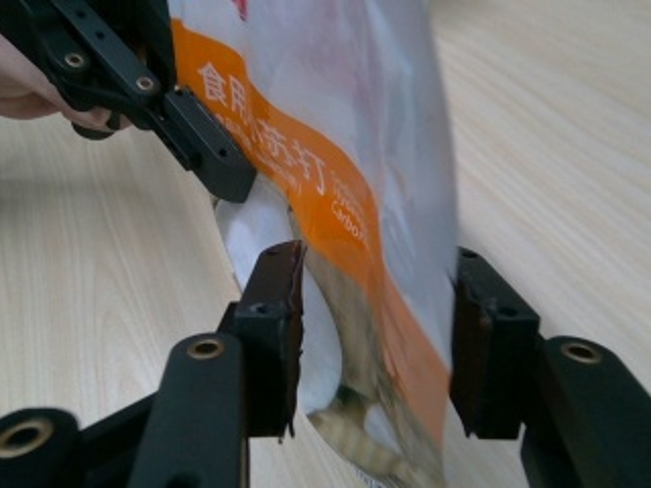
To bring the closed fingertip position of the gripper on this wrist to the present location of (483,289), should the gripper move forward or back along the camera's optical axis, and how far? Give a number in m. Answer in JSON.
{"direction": "back", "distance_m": 0.031}

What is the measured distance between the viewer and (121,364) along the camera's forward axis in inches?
8.85

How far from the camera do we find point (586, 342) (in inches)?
2.79

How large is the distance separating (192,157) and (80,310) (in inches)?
5.79

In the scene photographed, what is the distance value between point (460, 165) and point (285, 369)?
0.732 ft

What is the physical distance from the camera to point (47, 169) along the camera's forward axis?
33.6cm

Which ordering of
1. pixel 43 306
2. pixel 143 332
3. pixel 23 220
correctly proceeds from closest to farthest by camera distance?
1. pixel 143 332
2. pixel 43 306
3. pixel 23 220

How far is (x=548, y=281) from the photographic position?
21.3 centimetres

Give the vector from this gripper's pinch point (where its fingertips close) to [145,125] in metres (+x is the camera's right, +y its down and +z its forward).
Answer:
(-0.075, -0.051, 0.052)

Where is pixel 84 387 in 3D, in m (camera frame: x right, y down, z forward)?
(-0.121, 0.072, 0.221)

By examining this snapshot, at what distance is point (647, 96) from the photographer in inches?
10.87

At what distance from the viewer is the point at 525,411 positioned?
0.249 feet

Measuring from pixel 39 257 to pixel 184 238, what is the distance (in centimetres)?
9.9

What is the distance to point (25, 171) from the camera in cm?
33.9

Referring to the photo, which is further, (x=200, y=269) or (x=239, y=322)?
(x=200, y=269)

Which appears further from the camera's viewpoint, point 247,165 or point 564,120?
point 564,120

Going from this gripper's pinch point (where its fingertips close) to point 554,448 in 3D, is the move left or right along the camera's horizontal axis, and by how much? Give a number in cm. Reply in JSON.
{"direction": "right", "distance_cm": 2.7}

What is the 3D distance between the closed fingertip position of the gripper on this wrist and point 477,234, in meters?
0.144

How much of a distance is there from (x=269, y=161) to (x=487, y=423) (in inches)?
3.83

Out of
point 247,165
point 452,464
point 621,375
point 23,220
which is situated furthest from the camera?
point 23,220

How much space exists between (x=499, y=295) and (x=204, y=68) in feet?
0.397

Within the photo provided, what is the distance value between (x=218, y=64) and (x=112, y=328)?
163 mm

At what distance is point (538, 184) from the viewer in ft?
0.818

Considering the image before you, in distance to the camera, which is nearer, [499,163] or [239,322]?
[239,322]

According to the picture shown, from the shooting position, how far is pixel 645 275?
0.207 meters

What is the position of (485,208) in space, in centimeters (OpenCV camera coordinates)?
(8.8, -2.0, 24.5)

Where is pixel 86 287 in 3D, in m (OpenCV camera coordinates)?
(-0.141, 0.026, 0.260)
